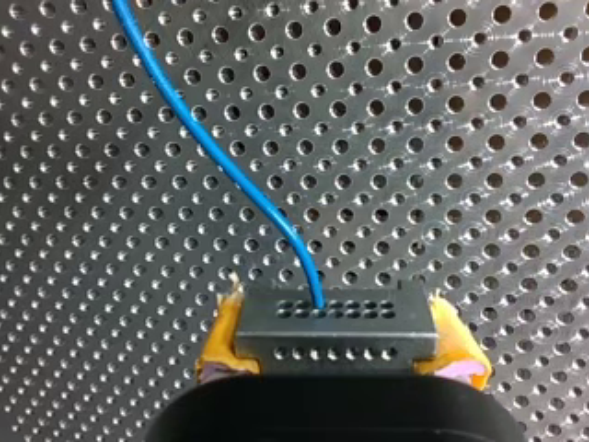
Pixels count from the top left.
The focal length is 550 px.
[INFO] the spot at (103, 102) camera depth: 33 cm
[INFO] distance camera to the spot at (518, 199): 29 cm
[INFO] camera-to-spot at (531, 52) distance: 26 cm
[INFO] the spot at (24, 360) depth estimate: 44 cm
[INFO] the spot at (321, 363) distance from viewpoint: 11 cm
